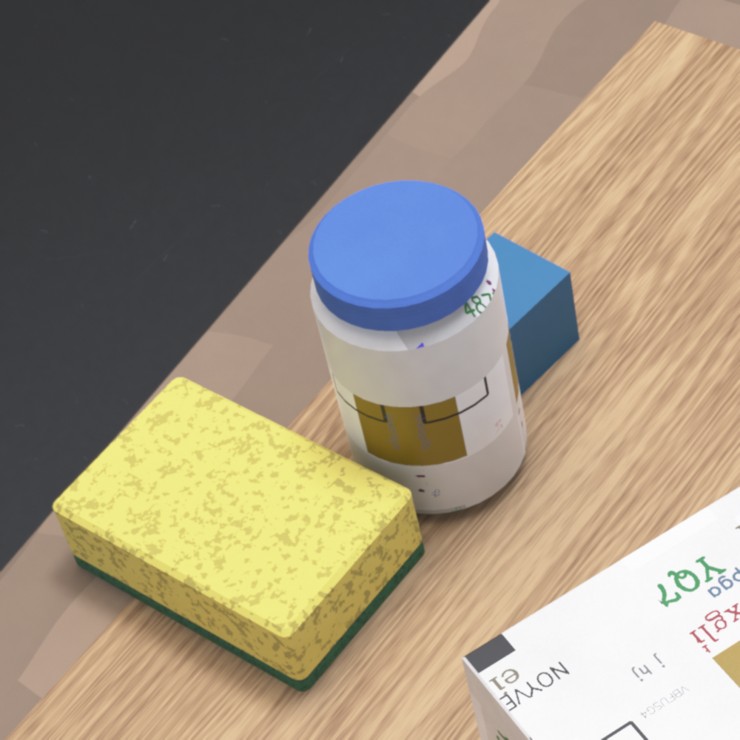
(1) Give the depth of the sponge at (242, 531) relative to the camera. Round it.
Solution: Approximately 78 centimetres.
(2) Looking at this photo, what's the depth of pixel (49, 12)? Round it.
Solution: Approximately 238 centimetres.
(3) Which has more distance from the camera: pixel (183, 527) or pixel (342, 186)?
Solution: Pixel (342, 186).
(4) What's the depth of pixel (543, 268) in this frame? Round it.
Solution: Approximately 84 centimetres.
